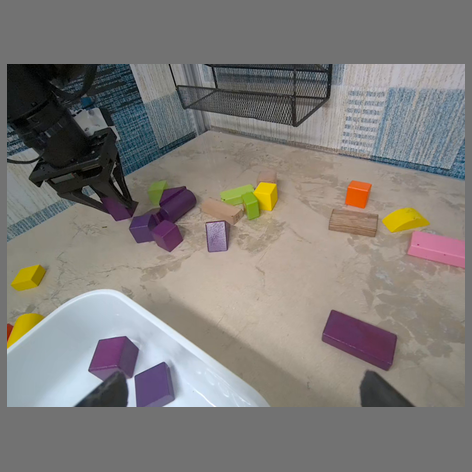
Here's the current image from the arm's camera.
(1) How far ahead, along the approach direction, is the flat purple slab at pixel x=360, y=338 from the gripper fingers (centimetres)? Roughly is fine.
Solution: 10 centimeters
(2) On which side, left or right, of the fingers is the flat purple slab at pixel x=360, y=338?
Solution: right
